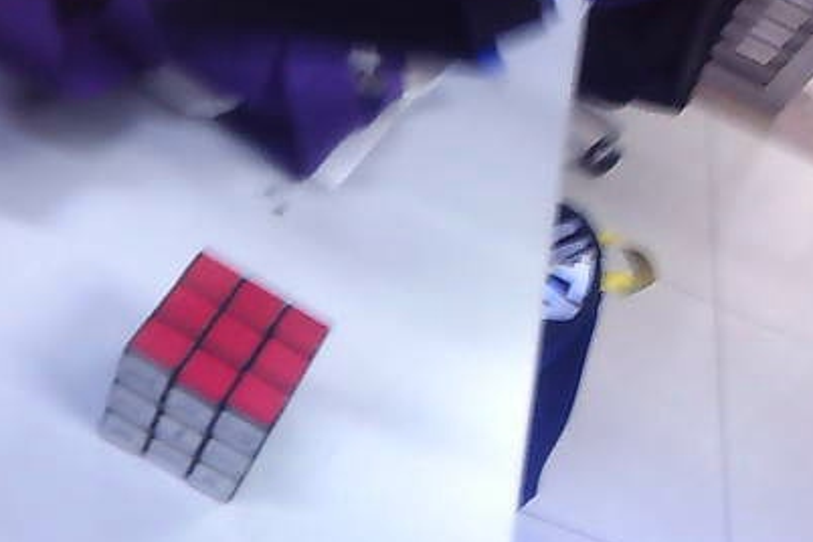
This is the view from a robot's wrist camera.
Query: For a two-finger grasp, how wide is the cube? (Unit: centimetres) A rough figure will do.
Result: 6 centimeters
Query: Can you estimate how long the cube is? (Unit: centimetres) A rough figure will do.
Result: 8 centimeters
